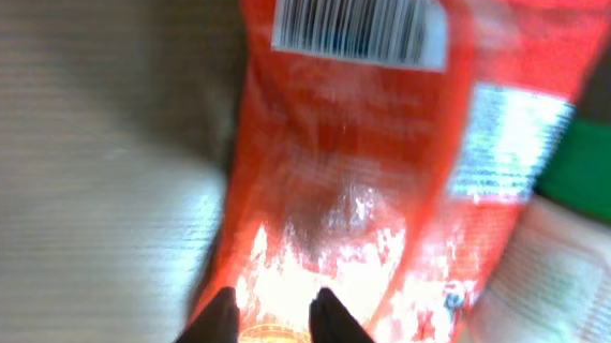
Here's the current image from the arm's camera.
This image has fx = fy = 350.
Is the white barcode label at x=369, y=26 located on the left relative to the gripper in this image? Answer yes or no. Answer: no
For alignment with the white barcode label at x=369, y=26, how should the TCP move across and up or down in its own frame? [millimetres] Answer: right 26 mm, up 69 mm
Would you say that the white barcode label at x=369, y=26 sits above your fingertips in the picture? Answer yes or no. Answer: yes
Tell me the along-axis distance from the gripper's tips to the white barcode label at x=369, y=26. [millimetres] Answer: 28 mm
